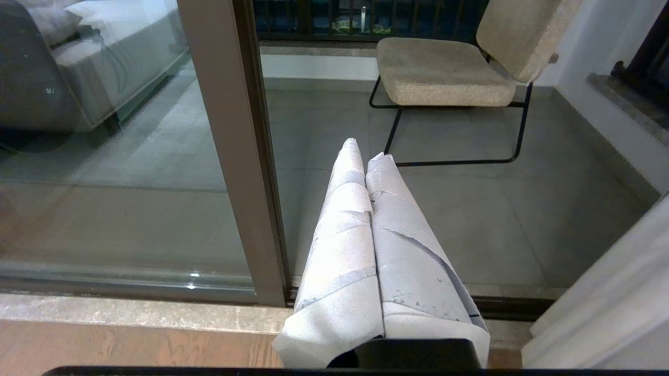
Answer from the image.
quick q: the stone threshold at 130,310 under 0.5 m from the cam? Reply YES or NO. NO
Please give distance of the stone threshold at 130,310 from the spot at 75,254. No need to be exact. 0.3 m
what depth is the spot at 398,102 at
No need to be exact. 1.4 m
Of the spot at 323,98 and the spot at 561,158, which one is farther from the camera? The spot at 323,98
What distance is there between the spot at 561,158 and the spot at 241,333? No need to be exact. 1.6 m
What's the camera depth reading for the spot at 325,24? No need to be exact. 2.1 m
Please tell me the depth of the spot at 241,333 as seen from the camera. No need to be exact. 1.0 m
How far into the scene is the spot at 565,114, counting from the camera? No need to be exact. 1.9 m
